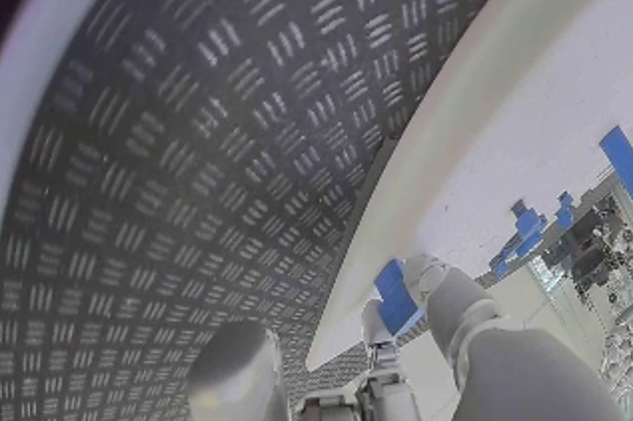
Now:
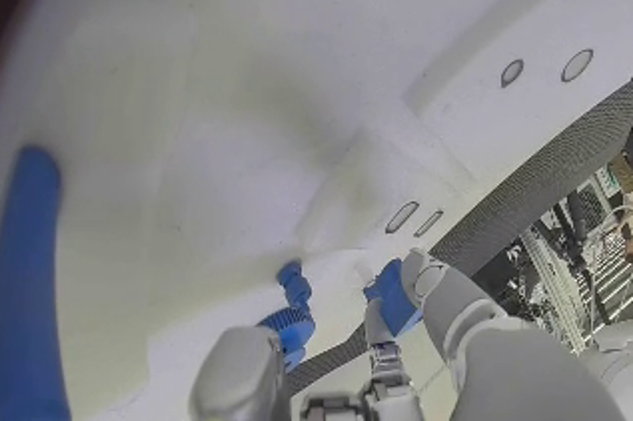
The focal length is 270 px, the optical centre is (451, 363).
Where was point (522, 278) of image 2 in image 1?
[606, 226]
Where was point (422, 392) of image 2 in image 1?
hidden
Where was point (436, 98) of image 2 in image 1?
out of view
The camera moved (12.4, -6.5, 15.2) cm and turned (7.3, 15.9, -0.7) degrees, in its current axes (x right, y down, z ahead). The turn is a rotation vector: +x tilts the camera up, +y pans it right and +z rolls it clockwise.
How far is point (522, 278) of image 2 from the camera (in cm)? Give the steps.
Match in image 1: (606, 226)
Lens distortion: too large to triangulate
Depth ≈ 178.9 cm
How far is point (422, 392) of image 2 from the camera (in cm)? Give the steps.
Match in image 1: hidden, so can't triangulate
Depth ≈ 134.0 cm
